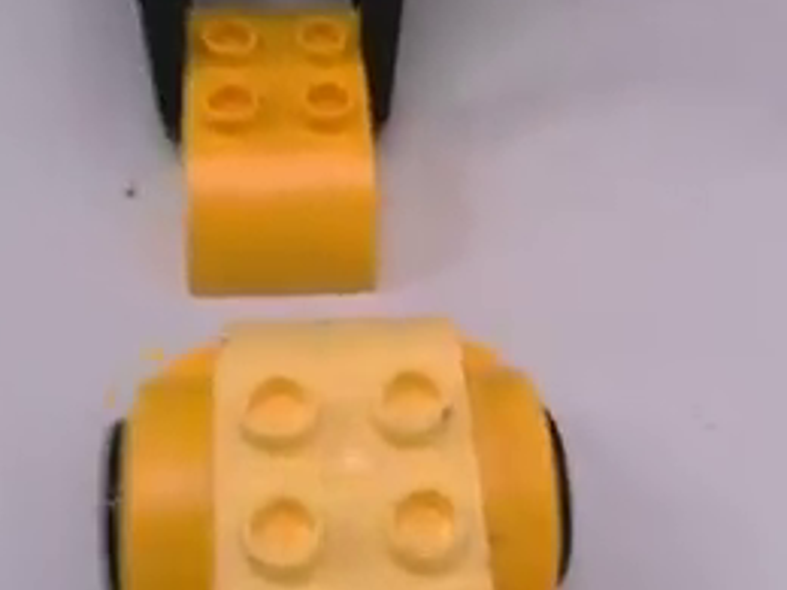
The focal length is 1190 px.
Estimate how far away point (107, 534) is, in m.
0.155
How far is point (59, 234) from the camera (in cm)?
20.8
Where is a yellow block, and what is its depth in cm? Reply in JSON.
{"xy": [279, 167], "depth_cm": 19.5}
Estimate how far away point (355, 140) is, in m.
0.198
